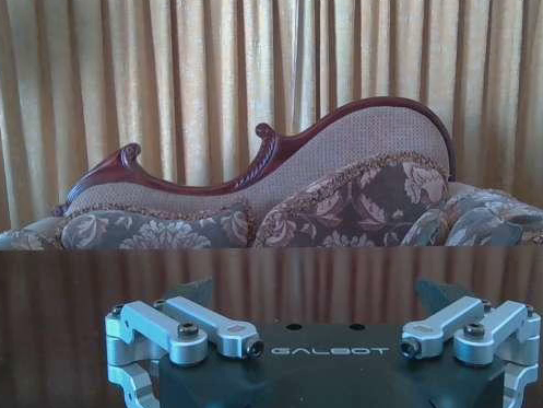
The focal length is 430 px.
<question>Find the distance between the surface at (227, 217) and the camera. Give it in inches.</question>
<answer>64.0 inches</answer>
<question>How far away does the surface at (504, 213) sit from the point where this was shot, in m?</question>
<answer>1.216 metres</answer>
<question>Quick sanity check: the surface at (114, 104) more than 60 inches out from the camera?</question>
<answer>yes</answer>
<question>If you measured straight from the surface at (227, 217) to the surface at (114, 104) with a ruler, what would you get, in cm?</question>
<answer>114.1 centimetres</answer>
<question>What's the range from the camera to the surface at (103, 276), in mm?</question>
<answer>554 millimetres</answer>
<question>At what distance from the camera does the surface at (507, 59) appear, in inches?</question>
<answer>87.1 inches</answer>
